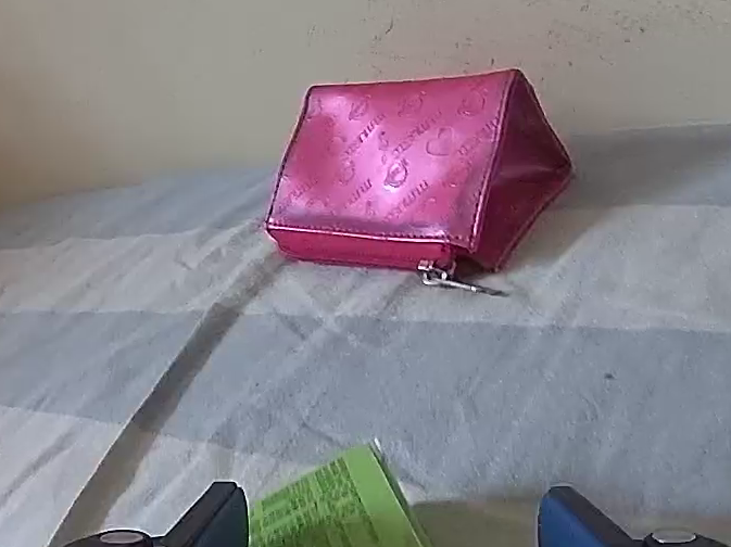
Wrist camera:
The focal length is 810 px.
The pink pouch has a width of 68 mm.
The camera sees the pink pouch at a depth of 267 mm.
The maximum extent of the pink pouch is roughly 106 mm.
